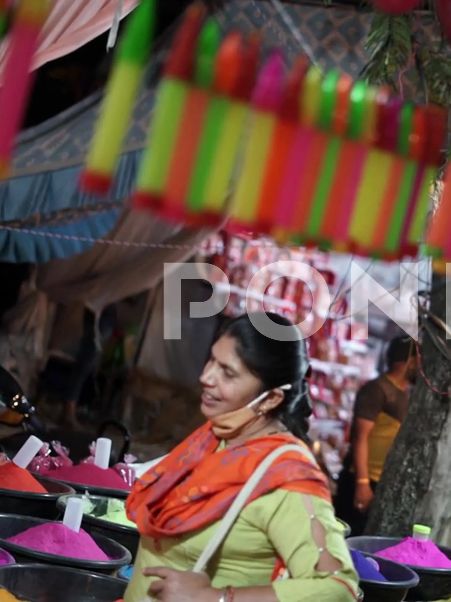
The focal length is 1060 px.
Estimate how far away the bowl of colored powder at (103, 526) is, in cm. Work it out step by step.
Opposite edges: (58, 499), (137, 551)
Physical span ≈ 27.3 cm
Span in pixels = √((137 - 58)² + (551 - 499)²) = 95 px
Distance = focal length × physical span / span in pixels = 1060 × 27.3 / 95 = 304.6 cm
